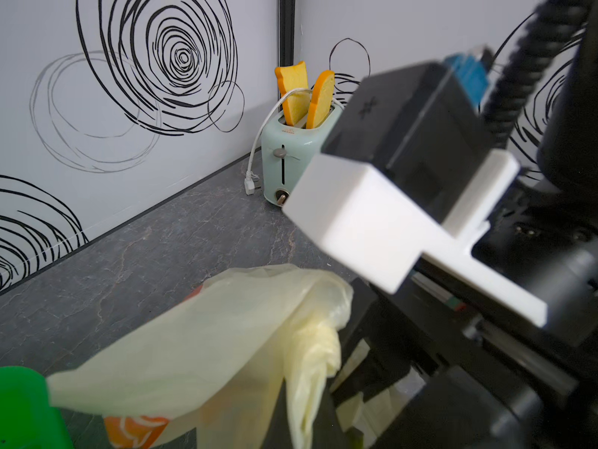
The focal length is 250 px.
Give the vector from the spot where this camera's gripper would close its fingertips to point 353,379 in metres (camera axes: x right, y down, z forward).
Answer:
(0.030, 0.032, 0.047)

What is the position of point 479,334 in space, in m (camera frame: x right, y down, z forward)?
(0.067, 0.038, 0.092)

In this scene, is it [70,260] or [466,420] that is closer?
[466,420]

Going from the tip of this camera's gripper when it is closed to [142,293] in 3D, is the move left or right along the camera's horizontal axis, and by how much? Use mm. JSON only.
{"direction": "left", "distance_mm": 258}

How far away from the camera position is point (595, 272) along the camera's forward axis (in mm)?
102

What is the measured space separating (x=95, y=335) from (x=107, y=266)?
123 mm

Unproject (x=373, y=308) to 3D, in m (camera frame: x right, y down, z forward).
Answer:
(0.037, 0.039, 0.123)

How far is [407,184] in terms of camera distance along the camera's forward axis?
54 millimetres

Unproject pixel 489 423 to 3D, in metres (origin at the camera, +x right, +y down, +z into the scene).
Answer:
(0.054, 0.052, 0.069)

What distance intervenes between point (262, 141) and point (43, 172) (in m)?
0.370

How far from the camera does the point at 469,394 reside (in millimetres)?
75

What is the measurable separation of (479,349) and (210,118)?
0.690 m

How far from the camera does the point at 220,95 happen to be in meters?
0.642

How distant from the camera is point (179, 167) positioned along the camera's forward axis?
62.0 cm

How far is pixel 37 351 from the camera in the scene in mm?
346

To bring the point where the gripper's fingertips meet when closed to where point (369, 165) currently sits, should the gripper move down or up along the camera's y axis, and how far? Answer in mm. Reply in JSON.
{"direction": "up", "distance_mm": 63}

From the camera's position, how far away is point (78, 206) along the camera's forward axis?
0.483 meters

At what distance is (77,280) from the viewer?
427 millimetres

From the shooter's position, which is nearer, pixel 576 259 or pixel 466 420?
pixel 466 420

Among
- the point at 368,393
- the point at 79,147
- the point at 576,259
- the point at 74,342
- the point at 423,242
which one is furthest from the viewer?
the point at 79,147

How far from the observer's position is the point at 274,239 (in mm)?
512

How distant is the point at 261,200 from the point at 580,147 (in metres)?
0.542

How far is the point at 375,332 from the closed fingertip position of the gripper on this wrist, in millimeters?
51

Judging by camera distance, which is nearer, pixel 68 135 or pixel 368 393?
pixel 368 393

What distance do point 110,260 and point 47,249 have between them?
0.123 meters

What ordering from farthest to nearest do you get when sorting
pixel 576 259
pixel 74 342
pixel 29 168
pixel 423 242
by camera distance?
pixel 29 168 → pixel 74 342 → pixel 576 259 → pixel 423 242

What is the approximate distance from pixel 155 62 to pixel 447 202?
614 mm
